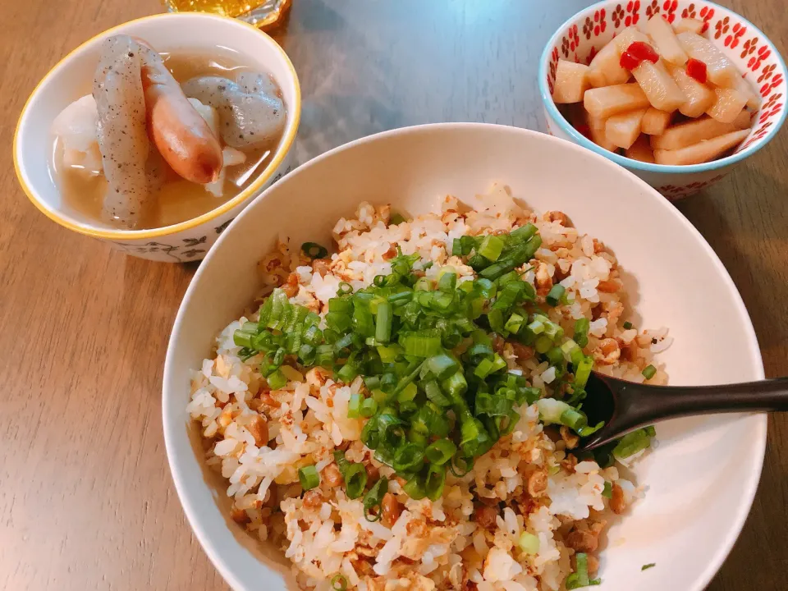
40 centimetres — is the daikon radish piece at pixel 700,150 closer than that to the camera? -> Yes
